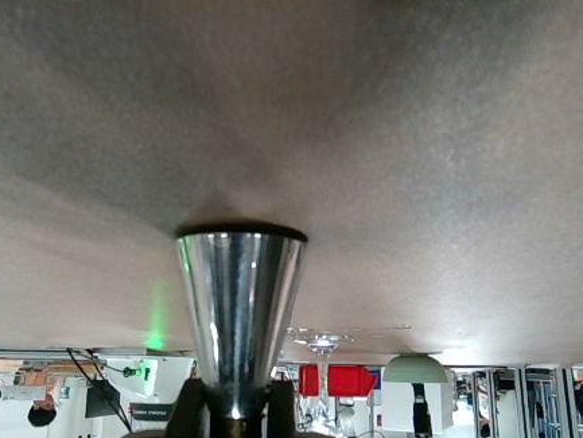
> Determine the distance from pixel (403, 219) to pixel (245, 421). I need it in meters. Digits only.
0.067
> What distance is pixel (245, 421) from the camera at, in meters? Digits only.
0.137
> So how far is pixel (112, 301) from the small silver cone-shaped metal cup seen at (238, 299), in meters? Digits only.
0.187
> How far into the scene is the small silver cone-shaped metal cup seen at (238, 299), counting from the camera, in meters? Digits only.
0.135
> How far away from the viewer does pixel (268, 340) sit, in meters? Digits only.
0.140
